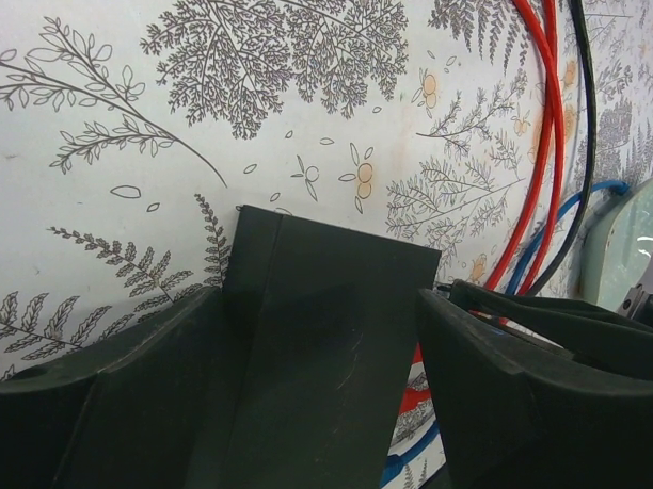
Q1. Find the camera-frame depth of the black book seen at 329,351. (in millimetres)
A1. 160 mm

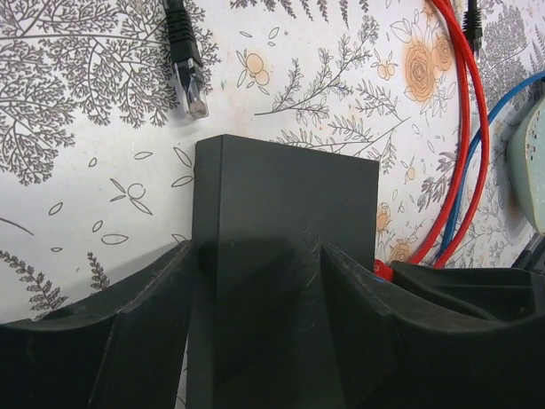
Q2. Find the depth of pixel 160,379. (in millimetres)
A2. 94 mm

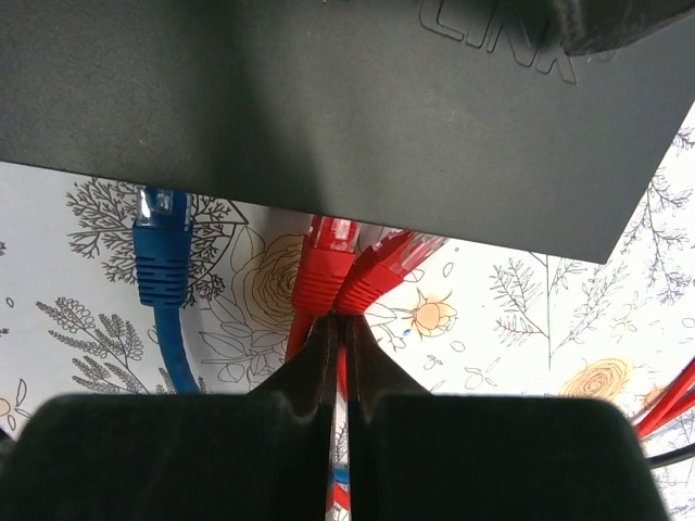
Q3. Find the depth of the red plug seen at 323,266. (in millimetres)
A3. 120 mm

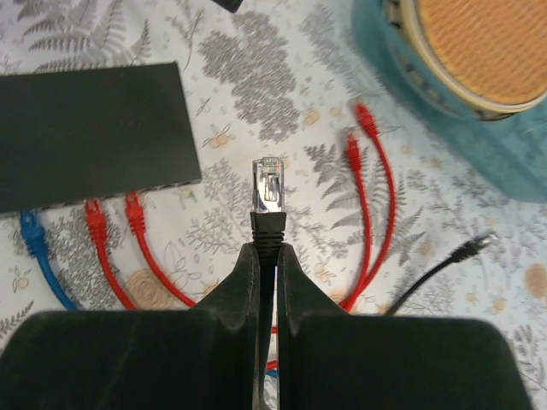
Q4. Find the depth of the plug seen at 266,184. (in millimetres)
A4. 133 mm

